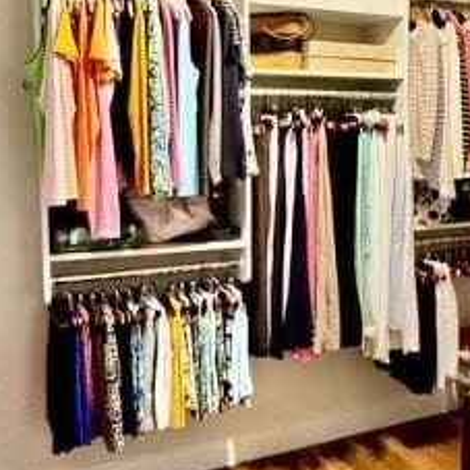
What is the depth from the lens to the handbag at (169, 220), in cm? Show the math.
Edge pixels: (130, 219), (214, 219)
Real size across the view ≈ 30.2 cm
Apparent size = 214 − 130 = 84 px
Focal length ≈ 620 px
Distance from the camera = focal length × real size / apparent size = 620 × 30.2 / 84 = 222.9 cm
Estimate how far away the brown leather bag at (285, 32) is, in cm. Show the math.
Edge pixels: (249, 34), (313, 30)
Real size across the view ≈ 24.6 cm
Apparent size = √((313 − 249)² + (34 − 30)²) = 64 px
Distance from the camera = focal length × real size / apparent size = 620 × 24.6 / 64 = 238.3 cm
